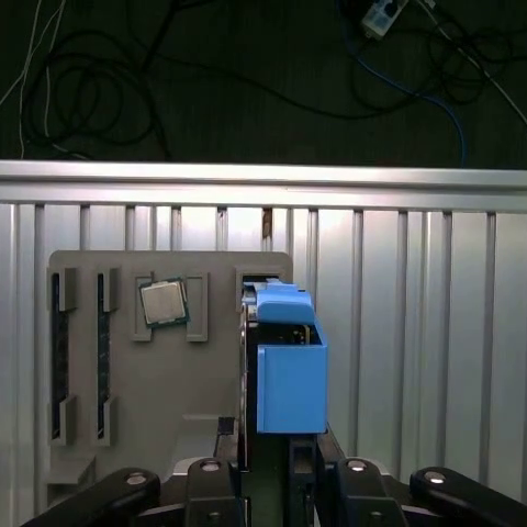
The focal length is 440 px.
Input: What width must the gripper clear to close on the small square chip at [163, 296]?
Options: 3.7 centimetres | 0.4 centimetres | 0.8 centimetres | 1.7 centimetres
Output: 3.7 centimetres
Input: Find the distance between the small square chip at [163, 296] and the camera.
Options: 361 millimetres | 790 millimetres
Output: 361 millimetres
